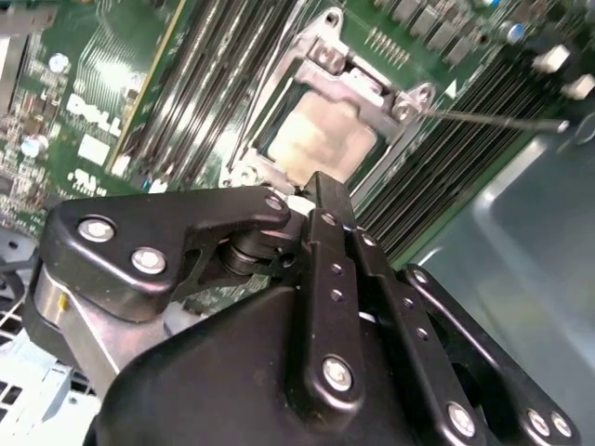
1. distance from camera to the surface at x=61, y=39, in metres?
I'd estimate 0.161 metres.
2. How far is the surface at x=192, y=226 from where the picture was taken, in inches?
That's 3.4 inches.
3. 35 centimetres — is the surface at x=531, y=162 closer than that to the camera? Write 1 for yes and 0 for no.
1
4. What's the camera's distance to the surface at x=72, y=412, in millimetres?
Depth: 172 millimetres.
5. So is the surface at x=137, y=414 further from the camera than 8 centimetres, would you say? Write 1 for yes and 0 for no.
0
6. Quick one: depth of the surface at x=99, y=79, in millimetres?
170 millimetres, roughly.
